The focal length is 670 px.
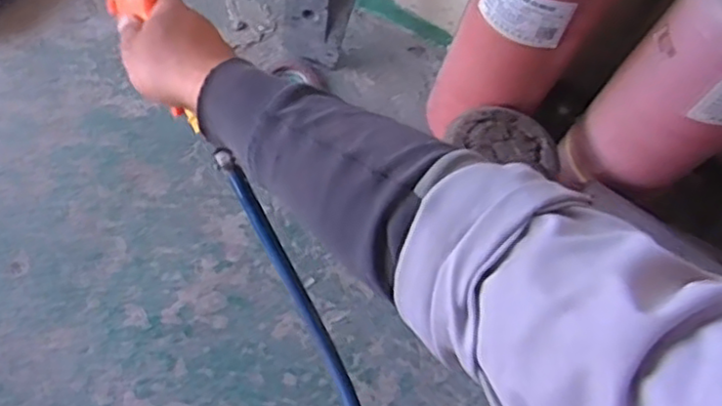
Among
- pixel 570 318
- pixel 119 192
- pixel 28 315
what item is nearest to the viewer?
pixel 570 318

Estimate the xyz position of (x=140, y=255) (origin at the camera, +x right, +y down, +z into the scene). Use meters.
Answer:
(-0.275, 0.065, 0.814)

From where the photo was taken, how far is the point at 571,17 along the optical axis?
65.6 centimetres

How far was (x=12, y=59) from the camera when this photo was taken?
89.8cm

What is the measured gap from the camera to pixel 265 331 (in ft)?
2.655

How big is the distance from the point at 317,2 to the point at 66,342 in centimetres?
51.8

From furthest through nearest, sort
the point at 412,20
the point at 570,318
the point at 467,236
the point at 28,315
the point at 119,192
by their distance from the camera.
the point at 412,20
the point at 119,192
the point at 28,315
the point at 467,236
the point at 570,318

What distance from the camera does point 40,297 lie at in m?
0.771

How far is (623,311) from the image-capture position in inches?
11.47

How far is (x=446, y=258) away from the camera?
1.220ft

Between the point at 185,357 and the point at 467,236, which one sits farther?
the point at 185,357

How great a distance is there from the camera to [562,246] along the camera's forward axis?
0.344 metres

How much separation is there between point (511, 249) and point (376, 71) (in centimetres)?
64.5

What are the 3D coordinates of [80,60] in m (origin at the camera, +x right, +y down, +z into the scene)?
(-0.408, -0.206, 0.922)

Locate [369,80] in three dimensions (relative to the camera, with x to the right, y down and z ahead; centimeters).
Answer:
(1.0, -17.5, 95.8)

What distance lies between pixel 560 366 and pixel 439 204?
0.107 meters

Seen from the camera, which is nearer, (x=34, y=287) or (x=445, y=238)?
(x=445, y=238)

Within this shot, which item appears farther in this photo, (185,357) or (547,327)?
(185,357)

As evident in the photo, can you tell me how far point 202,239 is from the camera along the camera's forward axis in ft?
2.744

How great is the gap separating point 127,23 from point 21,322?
1.364 feet

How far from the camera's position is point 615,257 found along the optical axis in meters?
0.319

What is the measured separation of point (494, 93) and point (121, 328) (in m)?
0.520

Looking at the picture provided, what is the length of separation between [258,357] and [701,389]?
23.26 inches
